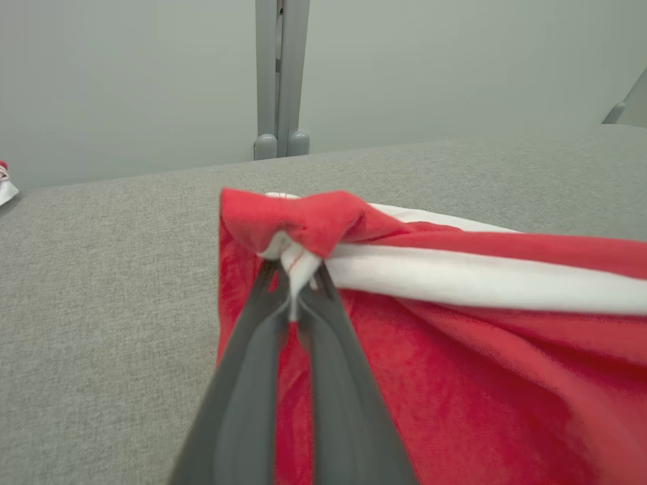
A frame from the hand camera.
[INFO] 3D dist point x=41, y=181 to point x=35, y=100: 13.4 cm.
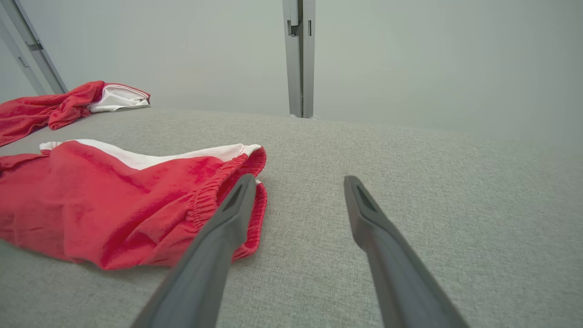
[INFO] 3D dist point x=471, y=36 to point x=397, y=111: 22.9 cm.
